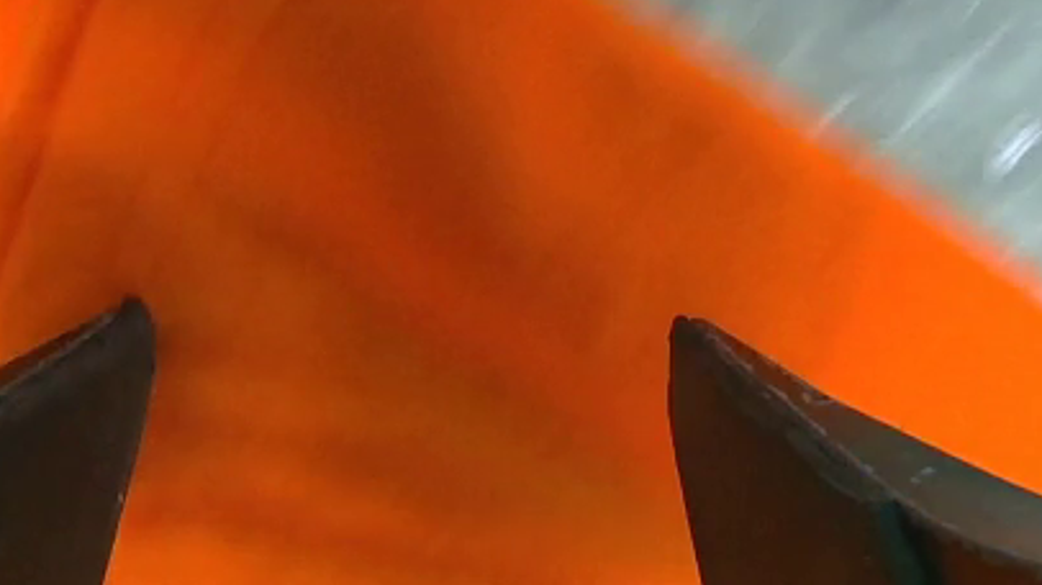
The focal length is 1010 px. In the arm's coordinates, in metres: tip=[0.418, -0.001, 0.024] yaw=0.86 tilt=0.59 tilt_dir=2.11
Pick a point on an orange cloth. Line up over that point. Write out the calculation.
Orange cloth: at (270, 83)
Spot straight below the gripper: (393, 303)
Gap right in the picture ≈ -0.018 m
Gap up in the picture ≈ 0.036 m
Picture right, in the arm's axes = (cos(yaw), sin(yaw)) = (cos(0.86), sin(0.86)) = (0.652, 0.758)
Picture up, in the arm's axes = (-sin(yaw), cos(yaw)) = (-0.758, 0.652)
Move = gap right × picture right + gap up × picture up = -0.018 × (0.652, 0.758) + 0.036 × (-0.758, 0.652) = (-0.039, 0.010) m
Target = tip + move = (0.418, -0.001) + (-0.039, 0.010) = (0.379, 0.009) m
Distance to move = √((-0.039)² + 0.010²) = 0.040 m
Lined up to begin with (within 0.02 m)? 0.040 ≥ 0.02, so no
